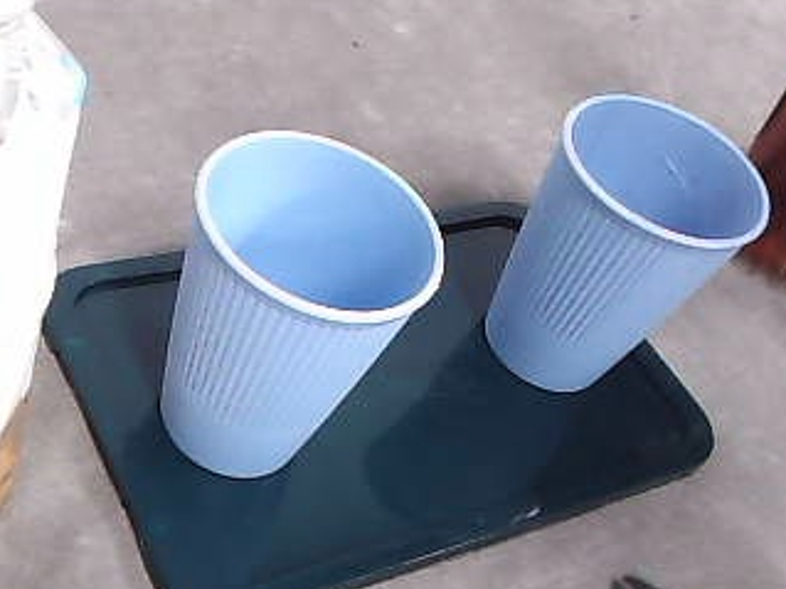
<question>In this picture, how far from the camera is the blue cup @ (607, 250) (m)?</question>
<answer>0.416m.</answer>
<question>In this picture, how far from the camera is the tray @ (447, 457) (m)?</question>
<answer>0.447m.</answer>
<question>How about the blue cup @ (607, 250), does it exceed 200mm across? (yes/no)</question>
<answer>No</answer>
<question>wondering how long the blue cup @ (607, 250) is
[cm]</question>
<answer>Looks like 12.2cm.</answer>
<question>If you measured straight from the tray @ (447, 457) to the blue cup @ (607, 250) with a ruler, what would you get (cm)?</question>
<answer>Looks like 10.1cm.</answer>
